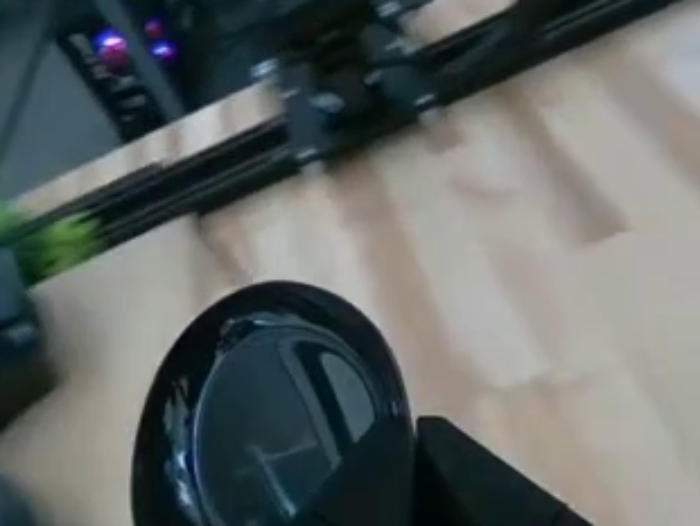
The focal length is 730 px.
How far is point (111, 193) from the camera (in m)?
0.738
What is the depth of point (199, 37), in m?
2.338
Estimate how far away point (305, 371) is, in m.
0.127
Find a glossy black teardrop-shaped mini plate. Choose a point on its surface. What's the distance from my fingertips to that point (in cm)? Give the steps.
Where the fingertips would meet: at (416, 455), depth ≈ 11.0 cm
Glossy black teardrop-shaped mini plate: at (281, 380), depth ≈ 12.7 cm
Forward = object depth - fingertip depth = 12.7 - 11.0 = 1.7 cm
Right of the fingertips ≈ -2.2 cm
Down from the fingertips ≈ -1.0 cm
Total distance = √(forward² + right² + down²) = √(1.7² + (-2.2)² + (-1.0)²) = 3.0 cm
